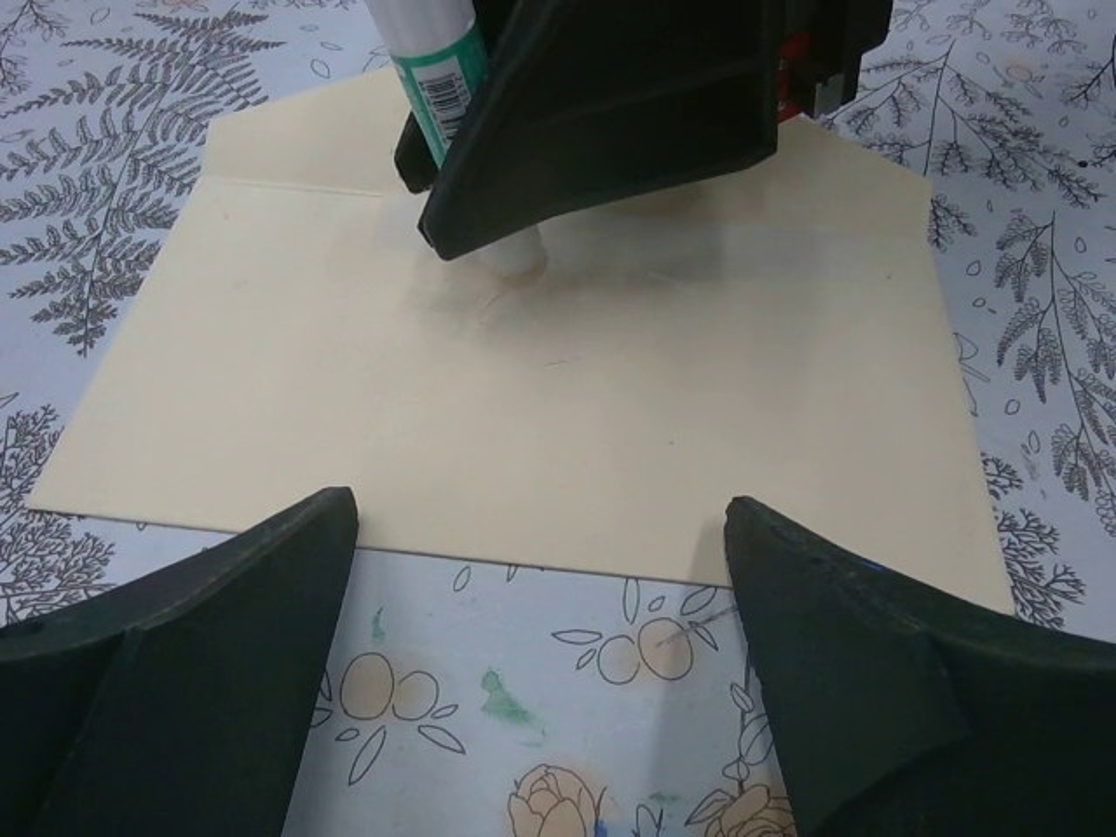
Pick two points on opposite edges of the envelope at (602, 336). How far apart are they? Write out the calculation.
Real span ≈ 22.1 cm
Edges: (145, 284), (960, 377)
Span in pixels = √((960 − 145)² + (377 − 284)²) = 820 px
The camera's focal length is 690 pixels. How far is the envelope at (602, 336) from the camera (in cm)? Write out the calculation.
Depth = focal length × real span ÷ span in pixels = 690 × 22.1 ÷ 820 = 18.6 cm
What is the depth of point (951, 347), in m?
0.182
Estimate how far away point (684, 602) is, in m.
0.146
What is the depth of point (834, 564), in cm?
10.1
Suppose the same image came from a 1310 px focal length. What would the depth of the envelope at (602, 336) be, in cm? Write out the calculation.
Depth = focal length × real span ÷ span in pixels = 1310 × 22.1 ÷ 820 = 35.3 cm
